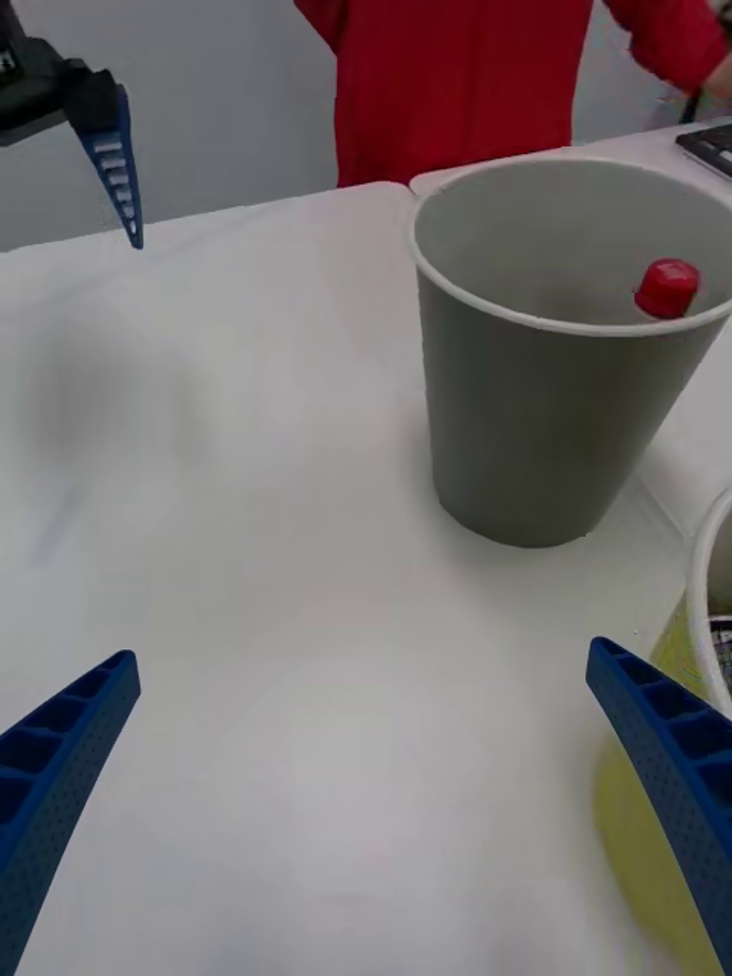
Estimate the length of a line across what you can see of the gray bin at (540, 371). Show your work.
Real size: about 27.8 cm
Edge pixels: (571, 159), (571, 539)
Apparent size = 539 - 159 = 380 px
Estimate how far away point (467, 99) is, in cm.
88.6
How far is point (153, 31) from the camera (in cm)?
135.5
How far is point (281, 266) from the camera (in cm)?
76.1
